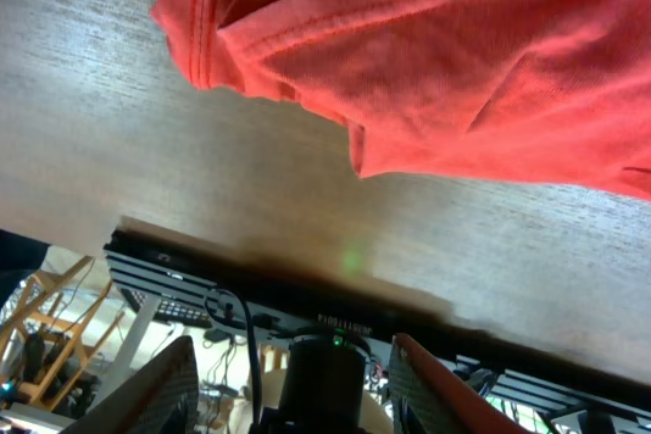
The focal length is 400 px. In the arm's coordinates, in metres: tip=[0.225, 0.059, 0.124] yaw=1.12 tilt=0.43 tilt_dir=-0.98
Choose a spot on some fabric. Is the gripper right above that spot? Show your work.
Fabric: pixel (518, 88)
Spot straight below the gripper: (361, 80)
Error right in the picture ≈ 0.053 m
Error up in the picture ≈ 0.028 m (measured parallel to the ground, though from here the point appears below the landing spot)
Picture right, in the arm's axes = (cos(yaw), sin(yaw)) = (cos(1.12), sin(1.12)) = (0.436, 0.900)
Picture up, in the arm's axes = (-sin(yaw), cos(yaw)) = (-0.900, 0.436)
Move = error right · picture right + error up · picture up = 0.053 · (0.436, 0.900) + 0.028 · (-0.900, 0.436) = (-0.002, 0.060) m
Target = tip + move = (0.225, 0.059) + (-0.002, 0.060) = (0.223, 0.119) m
Length of the move = √((-0.002)² + 0.060²) = 0.060 m
Lined up (within 0.02 m)? 0.060 ≥ 0.02, so no
